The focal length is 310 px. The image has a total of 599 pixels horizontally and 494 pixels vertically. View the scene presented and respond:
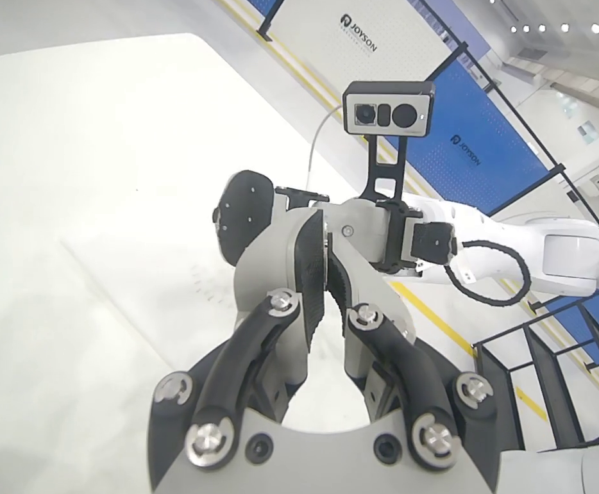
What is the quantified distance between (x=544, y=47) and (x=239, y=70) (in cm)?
661.7

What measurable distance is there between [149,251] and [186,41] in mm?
469

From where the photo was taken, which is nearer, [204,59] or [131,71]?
[131,71]

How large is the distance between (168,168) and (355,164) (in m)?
2.484

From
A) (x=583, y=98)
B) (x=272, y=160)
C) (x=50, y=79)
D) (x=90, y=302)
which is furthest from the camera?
(x=583, y=98)

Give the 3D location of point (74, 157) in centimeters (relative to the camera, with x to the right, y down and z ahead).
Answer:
(-22.8, -9.0, 32.1)

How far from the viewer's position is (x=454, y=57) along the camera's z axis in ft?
7.838

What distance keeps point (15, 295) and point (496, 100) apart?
3243 millimetres

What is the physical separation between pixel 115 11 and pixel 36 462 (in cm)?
222.1

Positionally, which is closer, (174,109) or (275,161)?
(174,109)

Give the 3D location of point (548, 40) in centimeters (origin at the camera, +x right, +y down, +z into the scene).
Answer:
(482.9, -405.7, 515.5)

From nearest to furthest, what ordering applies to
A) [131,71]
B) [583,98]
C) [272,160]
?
[131,71]
[272,160]
[583,98]

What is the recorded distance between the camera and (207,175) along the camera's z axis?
428 mm

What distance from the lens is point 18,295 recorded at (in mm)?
239

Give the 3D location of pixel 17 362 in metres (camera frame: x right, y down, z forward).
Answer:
(-0.195, 0.080, 0.220)

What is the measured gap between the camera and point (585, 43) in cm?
473.6

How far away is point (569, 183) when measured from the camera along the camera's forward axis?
2.664 m

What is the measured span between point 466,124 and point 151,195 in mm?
3064

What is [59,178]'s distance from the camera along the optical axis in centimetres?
30.2

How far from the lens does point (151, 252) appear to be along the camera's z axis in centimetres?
32.3

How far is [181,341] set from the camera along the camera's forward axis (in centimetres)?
29.7

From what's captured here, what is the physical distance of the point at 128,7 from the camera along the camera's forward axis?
176.3 cm

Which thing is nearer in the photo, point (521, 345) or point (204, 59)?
point (204, 59)
